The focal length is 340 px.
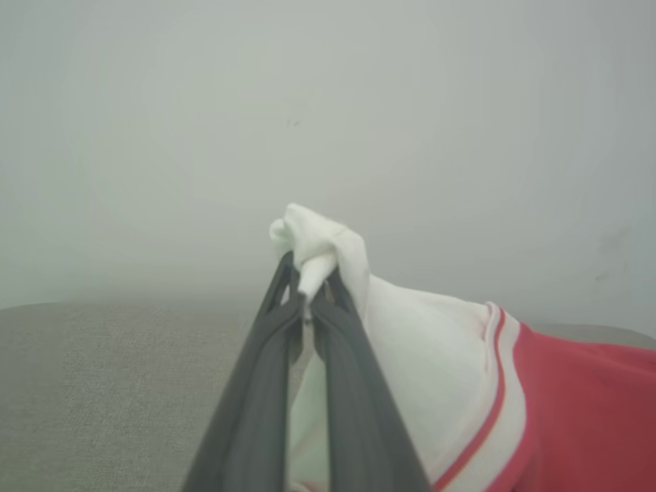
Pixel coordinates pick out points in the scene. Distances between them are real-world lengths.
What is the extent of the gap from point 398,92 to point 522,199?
33.7 cm

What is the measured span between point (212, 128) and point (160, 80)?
0.100 metres

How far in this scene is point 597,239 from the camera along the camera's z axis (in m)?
0.736

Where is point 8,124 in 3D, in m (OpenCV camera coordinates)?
(-0.500, -0.191, 0.489)

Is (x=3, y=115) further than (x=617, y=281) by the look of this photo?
No

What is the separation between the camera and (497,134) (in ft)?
1.963

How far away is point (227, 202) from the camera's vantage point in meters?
0.587

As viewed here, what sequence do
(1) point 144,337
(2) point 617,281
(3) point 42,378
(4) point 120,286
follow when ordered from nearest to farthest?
(3) point 42,378
(1) point 144,337
(4) point 120,286
(2) point 617,281

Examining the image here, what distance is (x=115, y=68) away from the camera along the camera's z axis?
1.563 feet

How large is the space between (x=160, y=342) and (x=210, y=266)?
0.242 m

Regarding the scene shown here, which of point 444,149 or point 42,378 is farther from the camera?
point 444,149

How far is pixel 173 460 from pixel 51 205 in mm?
506

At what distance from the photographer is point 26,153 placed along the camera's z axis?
20.15 inches

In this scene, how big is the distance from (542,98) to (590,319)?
1.935 feet

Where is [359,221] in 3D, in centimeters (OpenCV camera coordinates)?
(5.9, -4.8, 63.4)

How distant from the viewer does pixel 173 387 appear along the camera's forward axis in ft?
1.146

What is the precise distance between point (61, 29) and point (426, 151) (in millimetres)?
592

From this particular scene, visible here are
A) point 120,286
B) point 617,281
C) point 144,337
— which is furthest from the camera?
point 617,281

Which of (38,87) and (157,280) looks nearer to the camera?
(38,87)

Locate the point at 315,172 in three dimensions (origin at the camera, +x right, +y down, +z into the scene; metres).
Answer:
(-0.023, -0.129, 0.583)

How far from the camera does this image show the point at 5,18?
430 millimetres

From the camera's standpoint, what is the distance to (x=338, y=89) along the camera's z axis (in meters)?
0.530

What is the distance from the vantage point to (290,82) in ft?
1.693
